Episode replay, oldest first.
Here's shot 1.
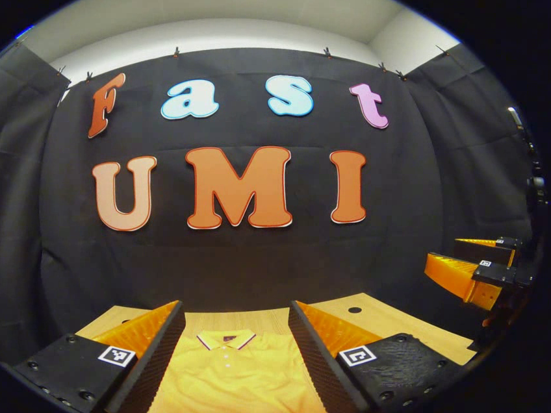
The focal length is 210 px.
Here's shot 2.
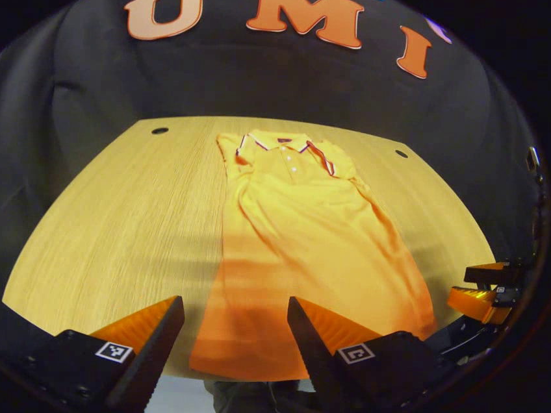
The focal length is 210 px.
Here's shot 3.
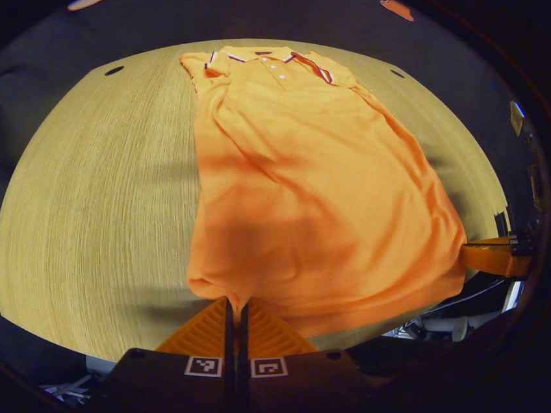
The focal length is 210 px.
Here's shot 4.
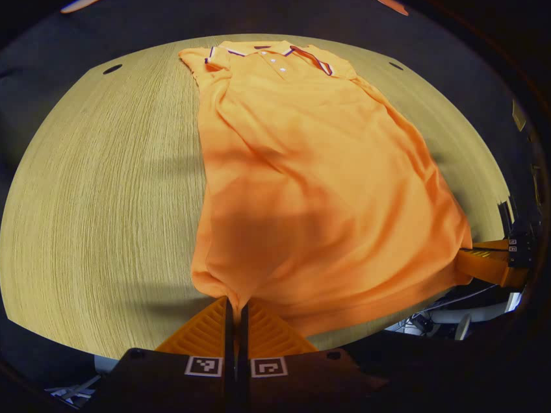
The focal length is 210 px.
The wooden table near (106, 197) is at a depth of 16 centimetres.
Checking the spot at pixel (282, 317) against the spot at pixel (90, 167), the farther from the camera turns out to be the spot at pixel (90, 167).
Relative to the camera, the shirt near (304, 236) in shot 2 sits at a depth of 29 centimetres.
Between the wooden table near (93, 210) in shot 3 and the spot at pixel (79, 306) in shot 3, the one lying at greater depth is the wooden table near (93, 210) in shot 3.
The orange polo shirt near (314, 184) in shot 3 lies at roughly 18 centimetres from the camera.
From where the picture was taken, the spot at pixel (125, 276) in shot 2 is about 19 centimetres away.
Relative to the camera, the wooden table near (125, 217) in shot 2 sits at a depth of 26 centimetres.
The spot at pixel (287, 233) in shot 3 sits 16 centimetres from the camera.
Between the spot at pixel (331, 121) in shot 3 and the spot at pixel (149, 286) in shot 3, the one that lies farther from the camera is the spot at pixel (331, 121) in shot 3.
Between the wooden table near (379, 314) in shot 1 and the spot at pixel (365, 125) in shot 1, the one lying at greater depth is the spot at pixel (365, 125) in shot 1.
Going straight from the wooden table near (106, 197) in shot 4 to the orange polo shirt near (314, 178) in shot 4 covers 20 centimetres.
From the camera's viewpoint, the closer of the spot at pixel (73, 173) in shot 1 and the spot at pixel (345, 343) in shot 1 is the spot at pixel (345, 343) in shot 1.
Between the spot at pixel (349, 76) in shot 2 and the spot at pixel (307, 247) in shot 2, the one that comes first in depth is the spot at pixel (307, 247) in shot 2.
